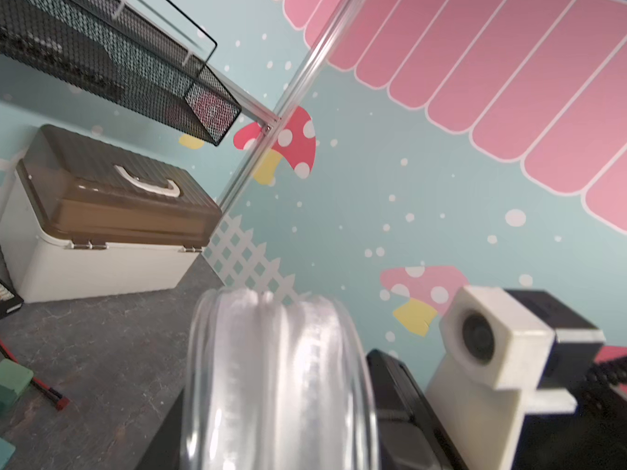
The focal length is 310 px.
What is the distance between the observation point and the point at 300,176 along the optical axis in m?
0.85

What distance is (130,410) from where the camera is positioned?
0.43 metres

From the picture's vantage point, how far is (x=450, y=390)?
7.20 inches

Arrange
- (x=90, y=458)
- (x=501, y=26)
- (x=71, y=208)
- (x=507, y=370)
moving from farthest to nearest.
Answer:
(x=501, y=26) > (x=71, y=208) > (x=90, y=458) > (x=507, y=370)

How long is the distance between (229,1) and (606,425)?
73.1 cm

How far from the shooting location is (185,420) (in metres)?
0.07

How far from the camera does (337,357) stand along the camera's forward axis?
0.08m

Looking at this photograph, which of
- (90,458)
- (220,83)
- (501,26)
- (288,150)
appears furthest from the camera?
(288,150)

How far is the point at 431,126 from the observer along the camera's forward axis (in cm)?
73.2

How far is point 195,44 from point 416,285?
0.65 m

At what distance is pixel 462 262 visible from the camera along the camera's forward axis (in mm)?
692

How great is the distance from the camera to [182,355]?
57.3 centimetres

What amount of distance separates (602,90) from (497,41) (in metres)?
0.20

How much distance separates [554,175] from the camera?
64.6 cm

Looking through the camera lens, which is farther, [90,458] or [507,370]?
[90,458]

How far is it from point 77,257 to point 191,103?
0.34m

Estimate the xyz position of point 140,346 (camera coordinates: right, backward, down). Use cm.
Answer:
(-30.5, -52.0, 18.4)

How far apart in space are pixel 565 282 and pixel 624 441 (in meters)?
0.53

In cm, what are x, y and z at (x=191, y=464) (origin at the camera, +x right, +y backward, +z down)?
(-2.5, -6.3, 4.4)

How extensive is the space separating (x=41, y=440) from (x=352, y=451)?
45.2 cm

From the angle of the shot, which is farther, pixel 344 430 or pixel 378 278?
pixel 378 278

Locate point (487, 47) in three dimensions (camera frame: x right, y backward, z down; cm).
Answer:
(35.8, -70.0, -37.2)
